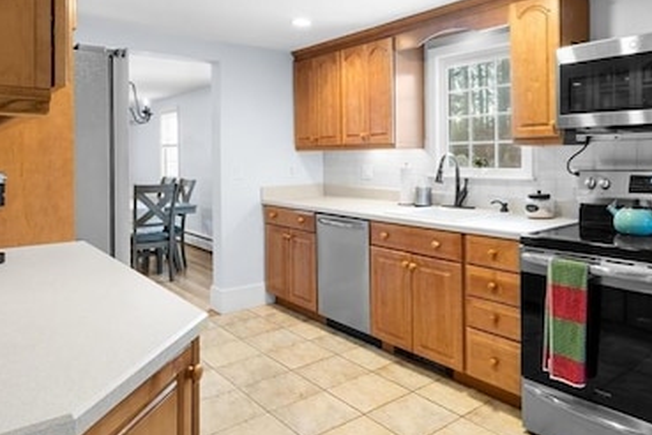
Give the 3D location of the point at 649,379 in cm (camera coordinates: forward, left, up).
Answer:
(191, -127, -63)

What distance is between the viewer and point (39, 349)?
1.12m

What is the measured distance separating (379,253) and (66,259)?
5.87 feet

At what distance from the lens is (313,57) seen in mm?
4287

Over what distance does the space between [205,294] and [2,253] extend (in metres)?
2.97

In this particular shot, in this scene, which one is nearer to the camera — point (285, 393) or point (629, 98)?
point (629, 98)

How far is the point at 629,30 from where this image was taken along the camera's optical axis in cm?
242

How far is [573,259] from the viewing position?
6.87 feet

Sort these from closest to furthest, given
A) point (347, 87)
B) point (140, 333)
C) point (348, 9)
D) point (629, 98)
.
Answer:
1. point (140, 333)
2. point (629, 98)
3. point (348, 9)
4. point (347, 87)

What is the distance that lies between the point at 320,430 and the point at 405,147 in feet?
6.50

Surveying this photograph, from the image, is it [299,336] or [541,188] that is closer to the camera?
[541,188]

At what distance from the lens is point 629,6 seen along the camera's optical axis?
241 centimetres

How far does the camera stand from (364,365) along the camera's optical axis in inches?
127

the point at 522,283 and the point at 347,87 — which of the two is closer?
the point at 522,283

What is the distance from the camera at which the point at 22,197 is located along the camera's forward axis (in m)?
2.39

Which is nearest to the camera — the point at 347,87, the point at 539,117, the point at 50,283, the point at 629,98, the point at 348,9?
the point at 50,283

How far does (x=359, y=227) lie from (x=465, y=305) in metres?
0.95

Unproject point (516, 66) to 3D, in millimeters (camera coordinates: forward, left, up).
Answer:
(2673, -1070, 843)

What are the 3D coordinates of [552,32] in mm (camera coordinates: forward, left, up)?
(2480, -1192, 970)

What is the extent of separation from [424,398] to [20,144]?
2270mm

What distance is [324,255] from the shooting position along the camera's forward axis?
12.4 feet

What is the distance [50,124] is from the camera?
2410 mm

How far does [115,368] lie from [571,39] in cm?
256
